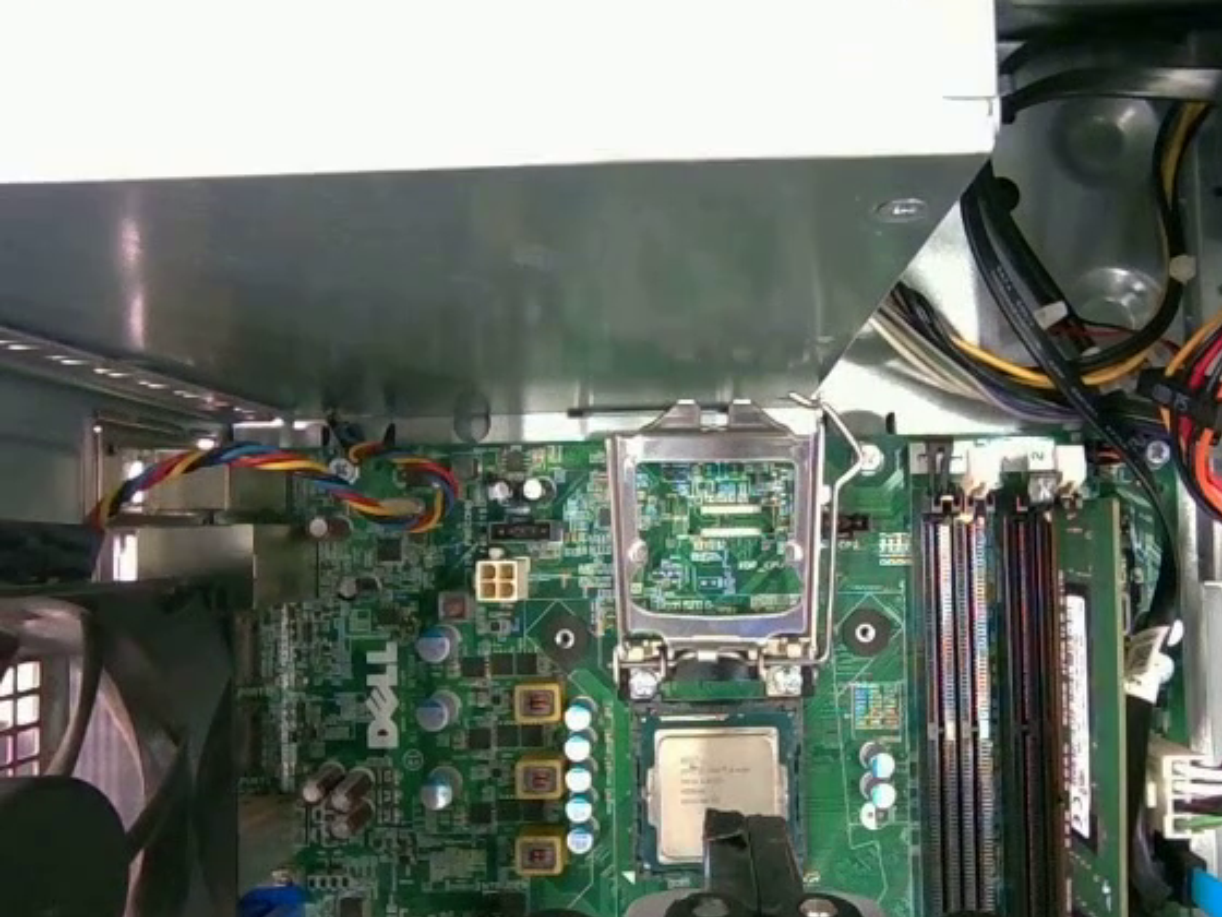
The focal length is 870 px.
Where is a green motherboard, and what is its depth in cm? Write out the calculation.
Pixel: (452, 732)
Endpoints: (255, 740), (1119, 678)
Span in the image = √((1119 − 255)² + (740 − 678)²) = 866 px
Real span ≈ 20.5 cm
Distance = focal length × real span / span in the image = 870 × 20.5 / 866 = 20.6 cm
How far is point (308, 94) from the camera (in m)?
0.078
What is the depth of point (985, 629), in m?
0.214
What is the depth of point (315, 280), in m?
0.111
